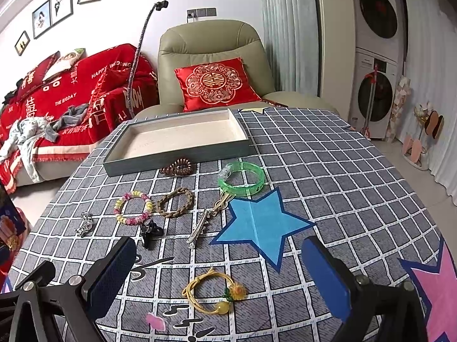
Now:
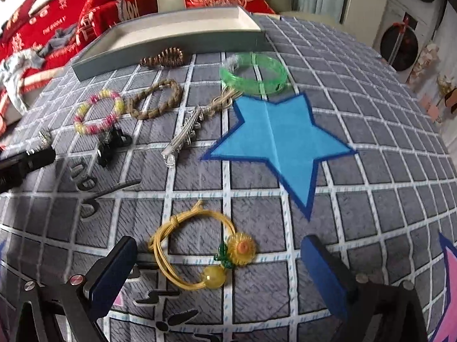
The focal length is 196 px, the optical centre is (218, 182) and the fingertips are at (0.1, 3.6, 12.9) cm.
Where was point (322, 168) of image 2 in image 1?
[287, 241]
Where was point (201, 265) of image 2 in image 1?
[214, 302]
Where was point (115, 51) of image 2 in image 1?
[138, 157]
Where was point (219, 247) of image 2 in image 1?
[224, 290]
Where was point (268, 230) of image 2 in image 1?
[253, 281]
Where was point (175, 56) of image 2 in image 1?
[185, 166]
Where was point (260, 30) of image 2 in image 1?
[246, 138]
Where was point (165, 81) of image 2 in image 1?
[180, 189]
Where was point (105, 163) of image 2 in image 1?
[147, 246]
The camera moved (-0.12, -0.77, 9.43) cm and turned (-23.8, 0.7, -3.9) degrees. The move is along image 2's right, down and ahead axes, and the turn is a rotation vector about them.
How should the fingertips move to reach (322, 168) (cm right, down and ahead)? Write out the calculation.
Match in image 1: (287, 241)
Lens distortion: noticeable, but triangulation still works here
Corrected for the turn = (287, 241) rotated by (23.8, -0.7, 3.9) degrees = (280, 162)
Shift in x = 280 - 322 = -42 px
Pixels from centre = 280 - 218 = 62 px
Depth = (focal length * move right - pixels from centre * move ahead) / shift = (196 * (-0.12) - 62 * 9.43) / (-42) = (-23.52 - 584.66) / (-42) = -608.18 / (-42) = 14.5 cm
Right of the camera ~ 8.6 cm
Down from the camera ~ -1.1 cm
Offset = (right, down, depth) - fingertips = (8.6, -1.1, 14.5) - (0.1, 3.6, 12.9) = (8.5, -4.7, 1.6) cm
Between the fingers? no
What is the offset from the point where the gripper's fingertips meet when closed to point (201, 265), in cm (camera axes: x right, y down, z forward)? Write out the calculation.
Match in image 1: (214, 302)
Lens distortion: too large to triangulate
Depth by eye ~ 11.0 cm
Right of the camera ~ -1.0 cm
Down from the camera ~ 5.0 cm
Offset = (right, down, depth) - fingertips = (-1.0, 5.0, 11.0) - (0.1, 3.6, 12.9) = (-1.1, 1.4, -1.9) cm
Between the fingers? yes
